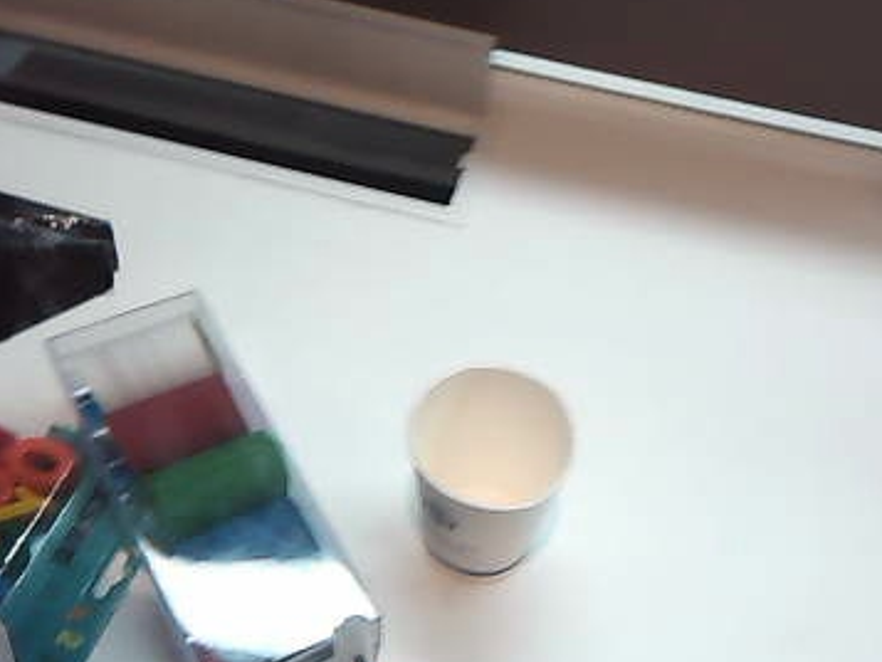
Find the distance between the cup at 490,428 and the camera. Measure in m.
0.489 meters
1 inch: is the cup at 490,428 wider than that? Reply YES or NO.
YES
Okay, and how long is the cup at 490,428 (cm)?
9.3 centimeters
